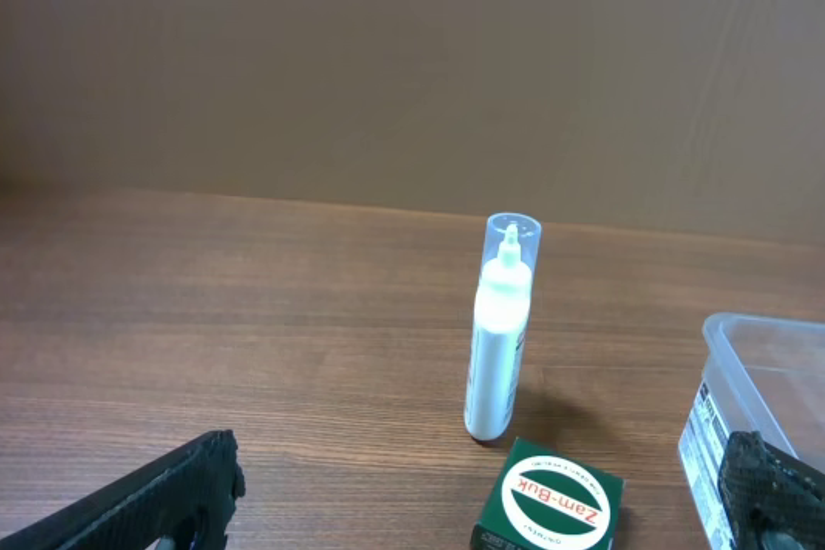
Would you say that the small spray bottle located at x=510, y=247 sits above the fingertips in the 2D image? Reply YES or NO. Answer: YES.
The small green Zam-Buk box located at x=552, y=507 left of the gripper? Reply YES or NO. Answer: NO
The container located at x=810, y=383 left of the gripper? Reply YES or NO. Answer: NO
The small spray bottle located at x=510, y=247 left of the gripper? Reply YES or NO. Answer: NO
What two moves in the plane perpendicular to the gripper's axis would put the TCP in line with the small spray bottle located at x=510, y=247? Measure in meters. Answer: Aligning the claw with the small spray bottle located at x=510, y=247 in gripper coordinates takes 0.015 m to the right and 0.032 m down.
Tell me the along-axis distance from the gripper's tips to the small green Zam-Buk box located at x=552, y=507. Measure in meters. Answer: Something like 0.107 m.
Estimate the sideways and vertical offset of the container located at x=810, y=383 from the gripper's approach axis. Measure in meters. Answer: The sideways and vertical offset from the gripper's axis to the container located at x=810, y=383 is 0.204 m to the right and 0.122 m down.
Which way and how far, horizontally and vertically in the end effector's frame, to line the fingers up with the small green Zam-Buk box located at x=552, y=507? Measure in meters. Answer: It's 0.036 m to the right and 0.144 m down in the gripper's frame.
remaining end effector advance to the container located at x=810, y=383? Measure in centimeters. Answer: 17.9 cm from the fingertips.
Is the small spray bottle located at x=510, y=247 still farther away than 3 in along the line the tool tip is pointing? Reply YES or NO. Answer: YES
